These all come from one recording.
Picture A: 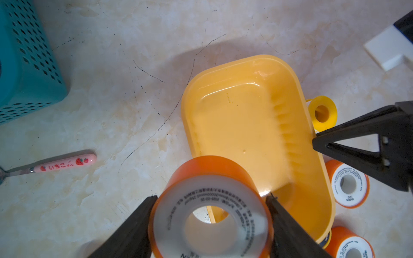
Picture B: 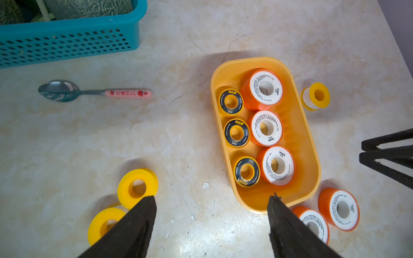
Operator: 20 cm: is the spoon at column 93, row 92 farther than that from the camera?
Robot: Yes.
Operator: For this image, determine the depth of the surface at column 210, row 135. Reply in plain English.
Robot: It's 28.9 cm away.
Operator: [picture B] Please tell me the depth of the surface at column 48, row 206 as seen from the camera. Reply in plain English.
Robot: I'd estimate 22.6 cm.
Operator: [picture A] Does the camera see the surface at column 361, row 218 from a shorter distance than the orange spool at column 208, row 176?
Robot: No.
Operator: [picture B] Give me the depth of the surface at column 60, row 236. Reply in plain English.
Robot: Roughly 22.1 cm from the viewpoint.
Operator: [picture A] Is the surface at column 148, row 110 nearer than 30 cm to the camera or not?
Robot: Yes.
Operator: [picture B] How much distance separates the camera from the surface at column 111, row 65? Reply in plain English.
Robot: 28.1 cm or so.
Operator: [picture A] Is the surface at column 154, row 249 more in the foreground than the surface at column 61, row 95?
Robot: Yes.
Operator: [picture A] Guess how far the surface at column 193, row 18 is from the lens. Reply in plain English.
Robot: It's 24.6 cm away.
